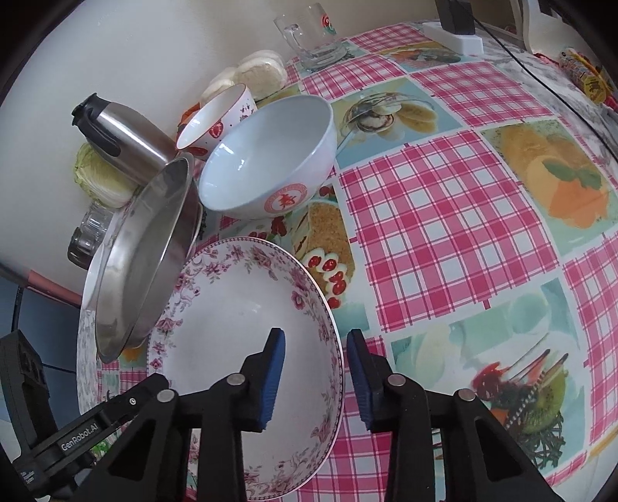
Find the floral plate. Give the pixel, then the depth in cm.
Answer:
(247, 328), 15.6 cm

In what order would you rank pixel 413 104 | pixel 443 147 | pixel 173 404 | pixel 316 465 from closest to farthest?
1. pixel 173 404
2. pixel 316 465
3. pixel 443 147
4. pixel 413 104

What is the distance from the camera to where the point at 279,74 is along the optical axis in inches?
10.30

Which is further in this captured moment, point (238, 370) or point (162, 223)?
point (162, 223)

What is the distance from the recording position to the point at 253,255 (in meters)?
0.154

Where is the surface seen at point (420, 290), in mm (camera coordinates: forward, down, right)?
(121, 10, 59)

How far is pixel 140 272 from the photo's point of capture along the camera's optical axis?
22.7 cm

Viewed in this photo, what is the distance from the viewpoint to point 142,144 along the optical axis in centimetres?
33.1

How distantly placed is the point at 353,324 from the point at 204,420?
9.6 cm

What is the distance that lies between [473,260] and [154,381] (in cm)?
23.7

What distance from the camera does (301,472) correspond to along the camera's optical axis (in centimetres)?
8.9

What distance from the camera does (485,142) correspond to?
0.126 metres

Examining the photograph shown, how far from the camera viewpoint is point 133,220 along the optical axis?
0.827 ft

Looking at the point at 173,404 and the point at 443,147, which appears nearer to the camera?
the point at 173,404

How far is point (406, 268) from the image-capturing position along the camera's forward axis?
0.128 metres

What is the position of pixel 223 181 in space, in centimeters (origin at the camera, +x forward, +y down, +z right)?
(17.6, -7.5, -7.4)

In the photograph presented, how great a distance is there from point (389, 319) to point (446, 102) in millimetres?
204

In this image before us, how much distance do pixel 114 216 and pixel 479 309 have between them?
77.8 cm
